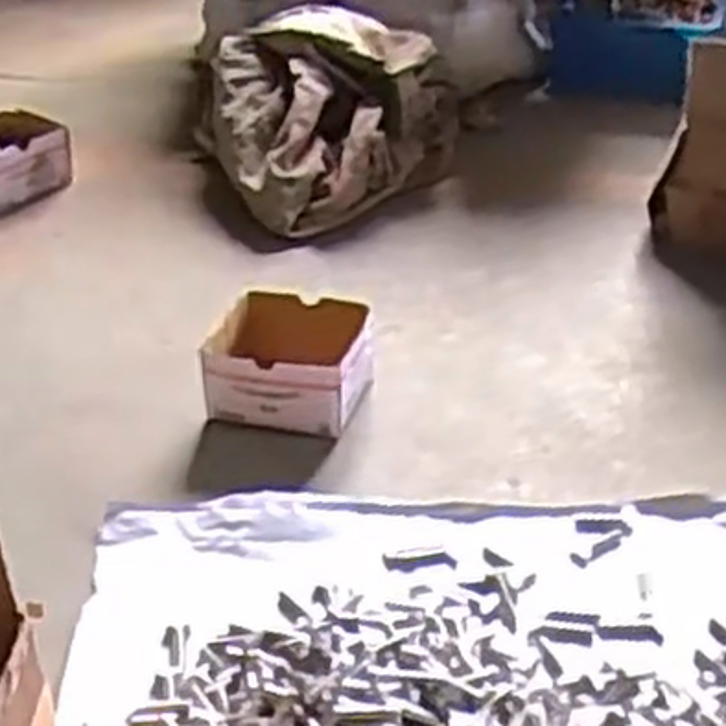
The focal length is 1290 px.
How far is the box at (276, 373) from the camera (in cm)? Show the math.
Endpoints: (199, 363), (373, 363)
Actual span ~ 18.2 cm
Span in the image = 373 - 199 = 174 px
Depth = focal length * actual span / span in the image = 1290 * 18.2 / 174 = 134.9 cm
